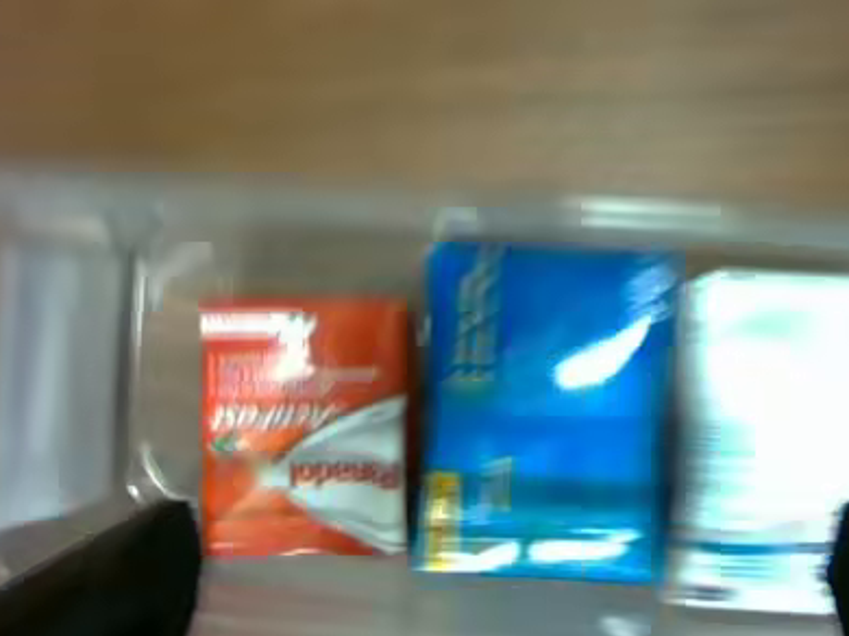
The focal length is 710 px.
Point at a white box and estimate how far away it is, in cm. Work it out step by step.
Position in the image: (806, 427)
Edge pixels: (803, 612), (824, 275)
Apparent size = sqrt((824 - 803)^2 + (612 - 275)^2) = 338 px
True size: about 10.8 cm
Distance from the camera = focal length * true size / apparent size = 710 * 10.8 / 338 = 22.7 cm
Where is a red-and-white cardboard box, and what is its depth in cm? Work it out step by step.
Position in the image: (305, 427)
Edge pixels: (304, 299), (304, 554)
Apparent size = 554 - 299 = 255 px
True size: about 8.3 cm
Distance from the camera = focal length * true size / apparent size = 710 * 8.3 / 255 = 23.1 cm
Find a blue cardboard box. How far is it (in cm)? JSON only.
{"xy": [545, 417], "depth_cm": 23.2}
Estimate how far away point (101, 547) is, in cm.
7.7
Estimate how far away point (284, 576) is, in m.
0.272
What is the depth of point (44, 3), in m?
0.272
